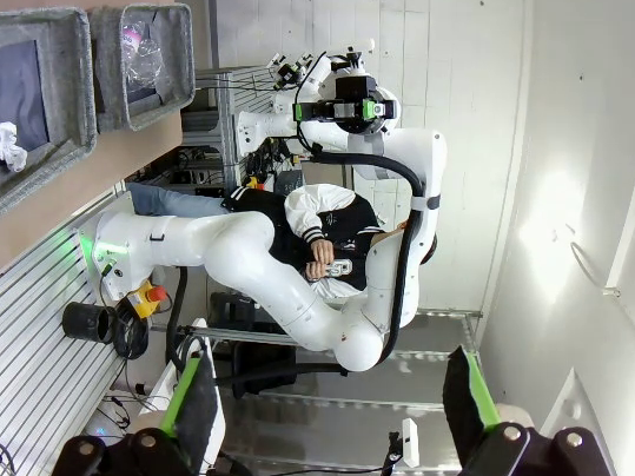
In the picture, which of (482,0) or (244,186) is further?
(482,0)

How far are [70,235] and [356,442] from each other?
3.04m

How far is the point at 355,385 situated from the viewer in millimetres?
3653

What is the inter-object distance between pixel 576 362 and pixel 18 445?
279.2 centimetres

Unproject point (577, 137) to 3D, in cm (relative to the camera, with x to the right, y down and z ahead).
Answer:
(170.3, -67.1, 238.7)

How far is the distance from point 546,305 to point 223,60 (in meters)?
3.22

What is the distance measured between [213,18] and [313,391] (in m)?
3.31

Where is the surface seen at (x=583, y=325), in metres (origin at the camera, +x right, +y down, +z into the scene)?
(1.638, 0.521, 2.231)

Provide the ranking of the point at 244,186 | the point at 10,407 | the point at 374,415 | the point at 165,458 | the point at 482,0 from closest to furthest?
the point at 165,458
the point at 10,407
the point at 244,186
the point at 482,0
the point at 374,415

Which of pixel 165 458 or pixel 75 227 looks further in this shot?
pixel 75 227

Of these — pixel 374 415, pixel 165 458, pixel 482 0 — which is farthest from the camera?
pixel 374 415

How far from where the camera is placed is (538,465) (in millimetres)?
83

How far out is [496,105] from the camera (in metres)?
3.26

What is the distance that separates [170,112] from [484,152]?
3230 millimetres

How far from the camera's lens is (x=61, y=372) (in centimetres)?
77.4

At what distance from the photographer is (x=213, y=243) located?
2.744 feet

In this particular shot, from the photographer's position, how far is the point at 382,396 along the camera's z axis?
140.63 inches

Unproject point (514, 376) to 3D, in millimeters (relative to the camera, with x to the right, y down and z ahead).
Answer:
(1700, 1172, 3277)

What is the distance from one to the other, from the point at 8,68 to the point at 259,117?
170.5cm

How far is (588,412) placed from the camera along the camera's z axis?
2.02 metres

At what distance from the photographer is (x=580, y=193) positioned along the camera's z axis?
2374 mm

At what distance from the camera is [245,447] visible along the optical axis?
10.186ft
